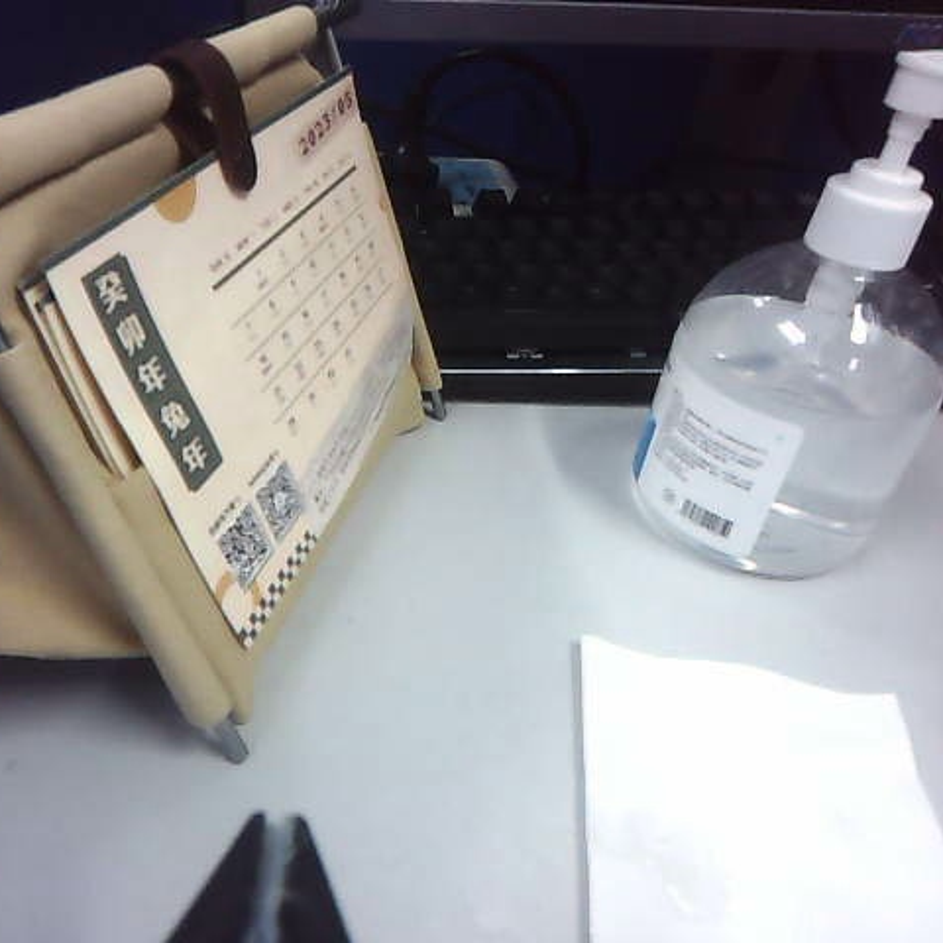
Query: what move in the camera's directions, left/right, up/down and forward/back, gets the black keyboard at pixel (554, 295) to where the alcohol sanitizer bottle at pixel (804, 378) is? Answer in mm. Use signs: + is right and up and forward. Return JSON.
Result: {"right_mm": 54, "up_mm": -49, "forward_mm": -115}
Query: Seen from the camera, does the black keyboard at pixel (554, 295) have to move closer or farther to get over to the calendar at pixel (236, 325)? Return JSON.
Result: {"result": "closer"}
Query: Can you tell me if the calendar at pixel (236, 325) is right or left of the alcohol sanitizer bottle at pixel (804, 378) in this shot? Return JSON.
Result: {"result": "left"}
